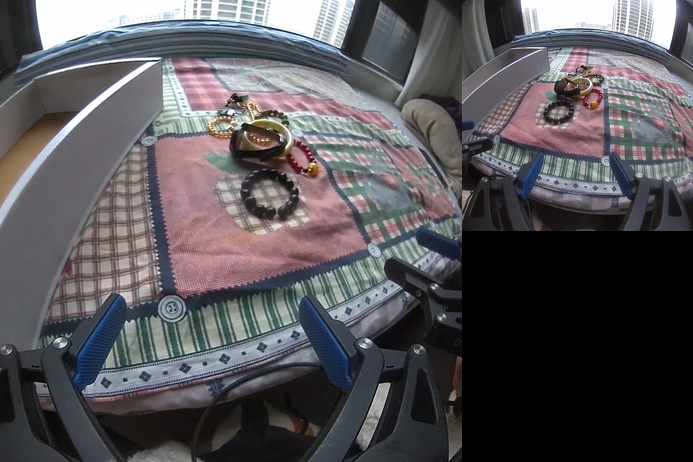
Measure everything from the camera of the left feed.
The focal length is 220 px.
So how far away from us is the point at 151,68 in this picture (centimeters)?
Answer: 23.4 cm.
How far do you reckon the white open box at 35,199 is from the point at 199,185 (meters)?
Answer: 0.178 m or so.
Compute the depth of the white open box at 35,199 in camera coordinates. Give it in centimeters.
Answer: Its depth is about 11.8 cm.
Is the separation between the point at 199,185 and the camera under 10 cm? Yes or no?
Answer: No
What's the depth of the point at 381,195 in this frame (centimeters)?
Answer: 30.3 cm.
